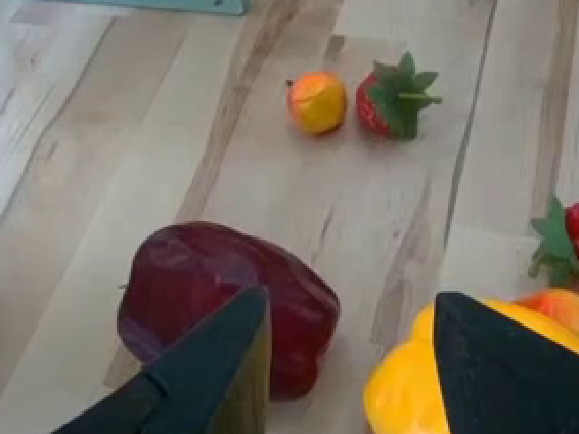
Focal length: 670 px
Against the yellow pepper, is the small orange fruit at (316, 99) nearer to or farther from the camera? Reply closer or farther. Answer: Farther
Is the small orange fruit at (316, 99) too wide relative to a 10 millimetres gripper opening? Write 1 for yes and 0 for no. Answer: 1
Tell me whether the small orange fruit at (316, 99) needs to go down or up in the image to reach the yellow pepper. Answer: Down
To be horizontally centred in the wrist-camera photo, does the yellow pepper need to move right or left? Answer: Left
